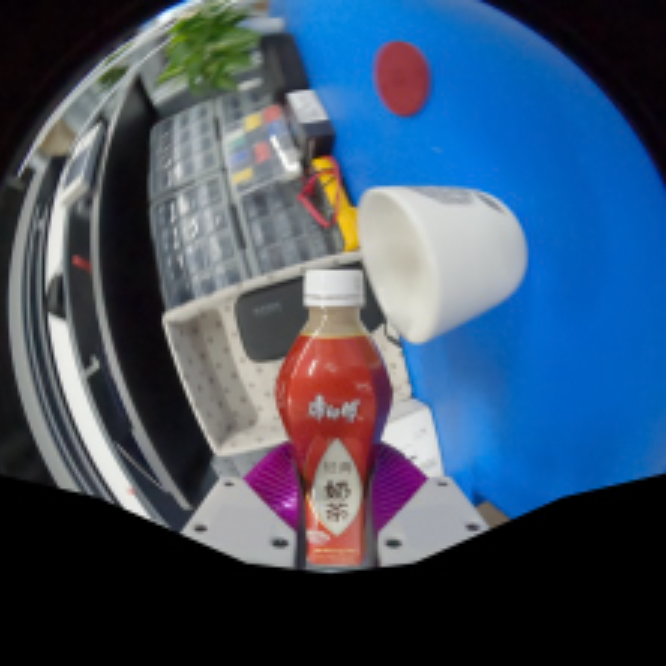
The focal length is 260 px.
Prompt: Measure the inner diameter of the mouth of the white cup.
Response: Roughly 8cm.

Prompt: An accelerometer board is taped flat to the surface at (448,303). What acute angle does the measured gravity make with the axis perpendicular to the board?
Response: Roughly 86 degrees.

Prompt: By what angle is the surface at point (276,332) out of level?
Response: Roughly 89 degrees.

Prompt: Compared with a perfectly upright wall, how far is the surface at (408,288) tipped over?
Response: Roughly 12 degrees.

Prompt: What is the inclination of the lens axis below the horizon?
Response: Roughly 6 degrees.

